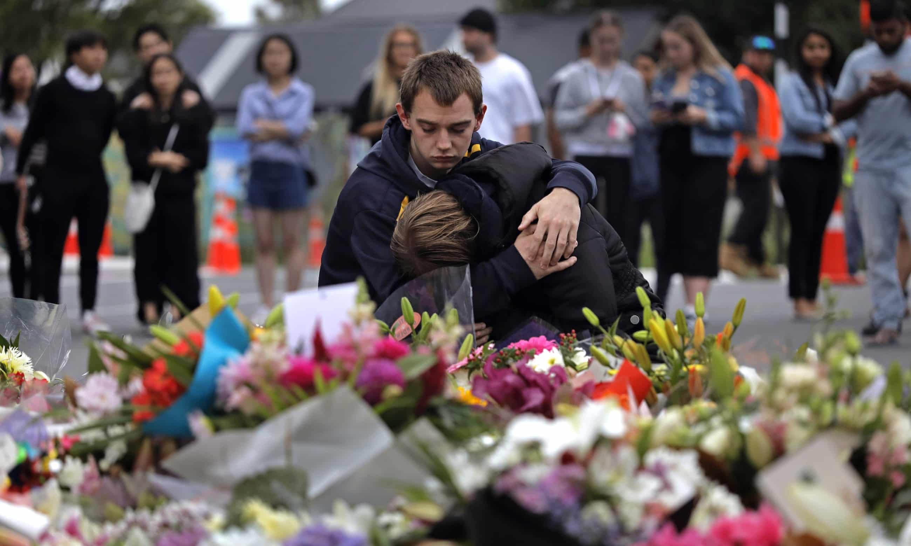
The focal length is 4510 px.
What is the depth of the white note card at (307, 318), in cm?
849.6
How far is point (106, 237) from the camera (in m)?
32.993
